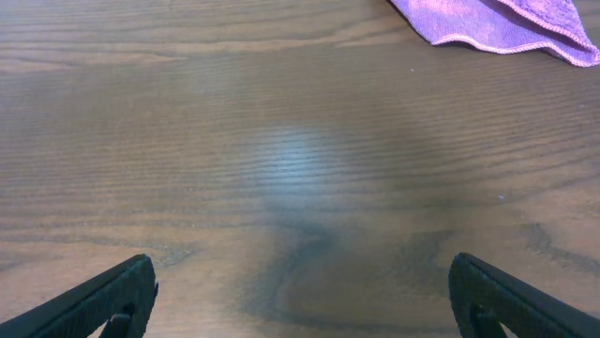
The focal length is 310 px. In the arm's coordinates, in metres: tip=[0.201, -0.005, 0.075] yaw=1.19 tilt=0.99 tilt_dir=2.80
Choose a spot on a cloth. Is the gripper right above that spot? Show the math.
Cloth: pixel (507, 26)
Where the gripper would land: (306, 314)
Error right in the picture ≈ 0.182 m
Error up in the picture ≈ 0.230 m
Picture right, in the arm's axes = (cos(yaw), sin(yaw)) = (cos(1.19), sin(1.19)) = (0.372, 0.928)
Picture up, in the arm's axes = (-sin(yaw), cos(yaw)) = (-0.928, 0.372)
Move = error right × picture right + error up × picture up = 0.182 × (0.372, 0.928) + 0.230 × (-0.928, 0.372) = (-0.146, 0.254) m
Target = tip + move = (0.201, -0.005) + (-0.146, 0.254) = (0.055, 0.249) m
Distance to move = √((-0.146)² + 0.254²) = 0.293 m
Lined up (within 0.02 m)? 0.293 ≥ 0.02, so no
